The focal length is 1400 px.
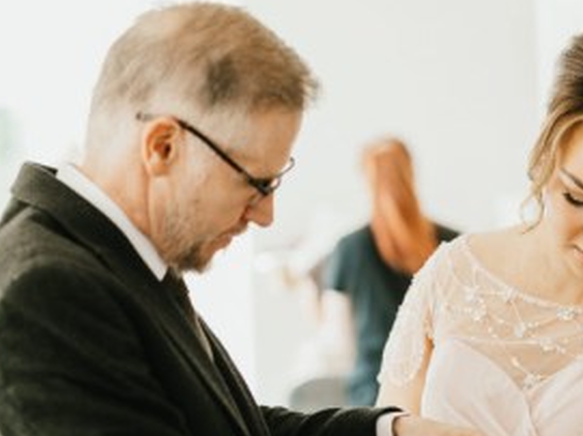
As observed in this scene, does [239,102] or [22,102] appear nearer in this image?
[239,102]

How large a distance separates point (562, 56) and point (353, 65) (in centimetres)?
544

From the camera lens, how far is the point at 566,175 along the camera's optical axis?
1.71 metres

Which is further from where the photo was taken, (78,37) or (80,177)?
(78,37)

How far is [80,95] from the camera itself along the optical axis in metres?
6.60

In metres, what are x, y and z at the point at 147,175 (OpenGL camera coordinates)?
(-0.14, 0.04, -1.39)

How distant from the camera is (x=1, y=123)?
6.48m

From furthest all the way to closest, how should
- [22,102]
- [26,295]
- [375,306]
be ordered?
[22,102] > [375,306] > [26,295]

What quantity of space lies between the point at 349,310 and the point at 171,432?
322 cm

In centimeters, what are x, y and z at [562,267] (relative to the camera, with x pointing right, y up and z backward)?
(36, -7, -184)

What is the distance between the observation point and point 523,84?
23.6ft

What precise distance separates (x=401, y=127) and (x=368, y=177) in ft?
9.68

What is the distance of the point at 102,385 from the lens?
1.25 metres

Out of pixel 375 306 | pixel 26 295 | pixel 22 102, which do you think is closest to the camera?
pixel 26 295

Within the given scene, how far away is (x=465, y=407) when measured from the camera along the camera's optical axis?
1845 millimetres

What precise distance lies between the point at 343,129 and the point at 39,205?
5789 millimetres

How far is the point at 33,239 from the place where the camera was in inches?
52.1

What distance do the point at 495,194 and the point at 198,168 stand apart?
19.6 feet

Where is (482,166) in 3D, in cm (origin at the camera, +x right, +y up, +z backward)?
(98, 27, -718)

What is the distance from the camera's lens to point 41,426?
1234 mm

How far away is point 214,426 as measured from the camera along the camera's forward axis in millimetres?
1386

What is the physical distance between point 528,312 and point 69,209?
2.37ft
